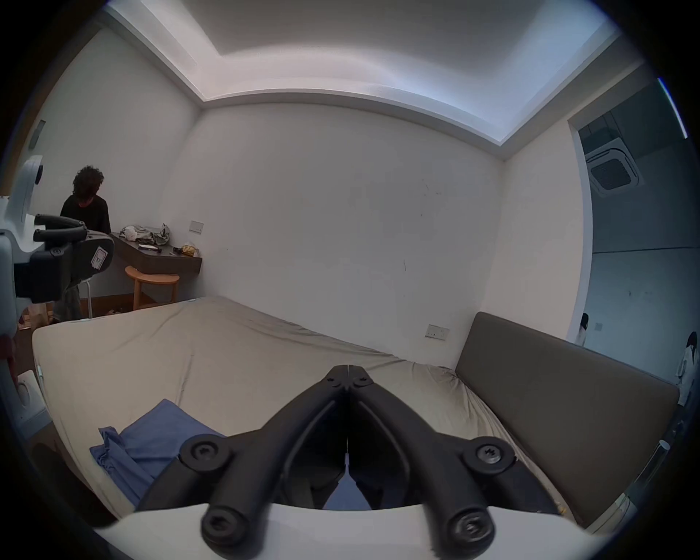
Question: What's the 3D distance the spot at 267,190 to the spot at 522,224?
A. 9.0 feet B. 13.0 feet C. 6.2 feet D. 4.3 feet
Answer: C.

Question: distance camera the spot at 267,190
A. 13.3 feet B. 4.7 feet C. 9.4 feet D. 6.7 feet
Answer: B.

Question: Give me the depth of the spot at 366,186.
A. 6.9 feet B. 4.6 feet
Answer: B.

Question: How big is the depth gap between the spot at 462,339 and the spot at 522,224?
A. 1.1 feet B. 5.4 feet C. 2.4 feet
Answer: A.

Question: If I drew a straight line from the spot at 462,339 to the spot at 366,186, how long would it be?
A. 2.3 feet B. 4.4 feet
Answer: B.

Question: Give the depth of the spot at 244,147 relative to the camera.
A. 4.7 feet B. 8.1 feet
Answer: A.

